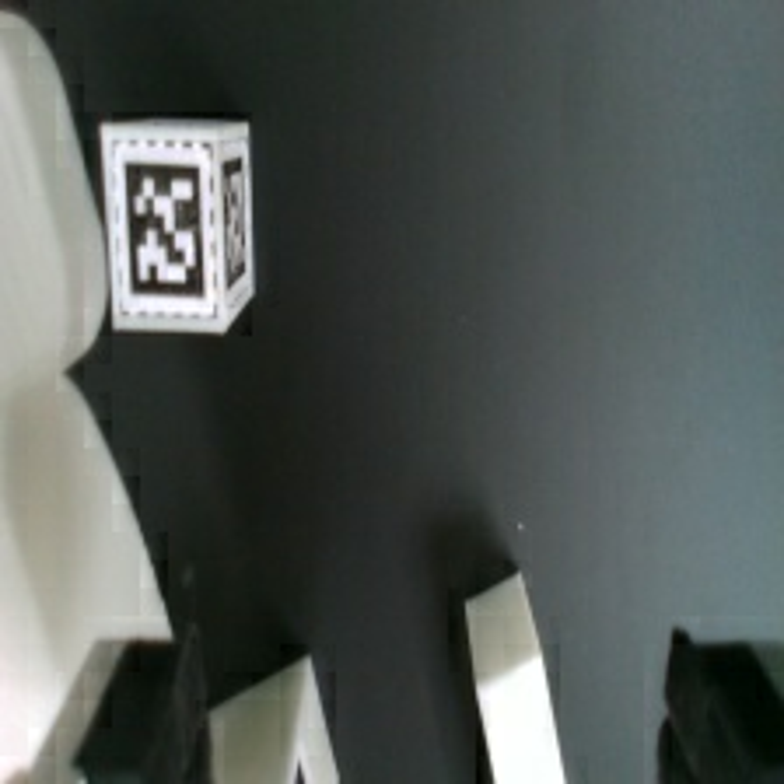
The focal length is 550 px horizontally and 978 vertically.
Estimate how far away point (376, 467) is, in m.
0.188
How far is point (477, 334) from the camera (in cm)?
18.1
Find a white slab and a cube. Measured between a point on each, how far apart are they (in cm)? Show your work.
White slab: at (509, 677), depth: about 16.4 cm
Cube: at (176, 190), depth: about 14.6 cm
Gap across the image: about 12.0 cm
Depth gap = 16.4 - 14.6 = 1.8 cm
Total distance = sqrt(gap across the image^2 + depth gap^2) = sqrt(12.0^2 + 1.8^2) = 12.1 cm
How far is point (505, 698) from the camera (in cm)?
16.5
